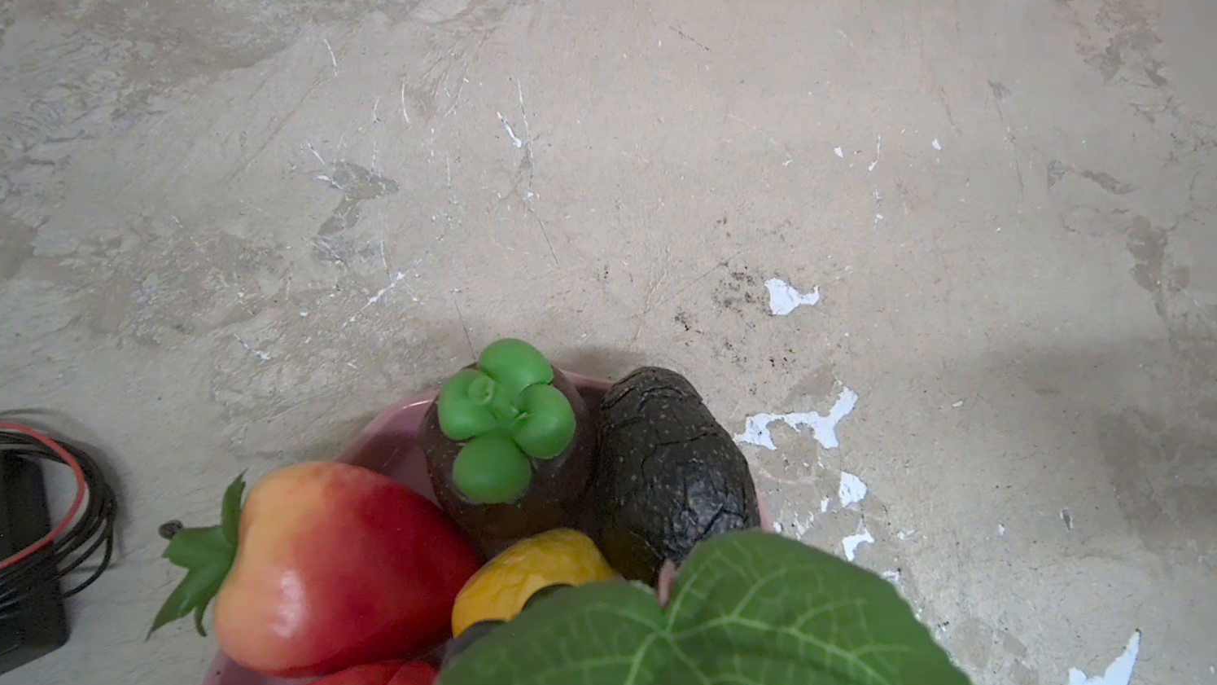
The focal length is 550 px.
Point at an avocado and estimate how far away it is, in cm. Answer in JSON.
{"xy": [673, 477], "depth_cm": 17.2}
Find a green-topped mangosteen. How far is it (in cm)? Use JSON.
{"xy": [510, 423], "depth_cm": 16.8}
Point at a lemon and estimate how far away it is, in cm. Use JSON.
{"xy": [553, 559], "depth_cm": 17.3}
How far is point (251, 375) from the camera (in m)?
0.229
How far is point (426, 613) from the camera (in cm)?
17.2
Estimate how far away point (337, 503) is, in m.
0.161
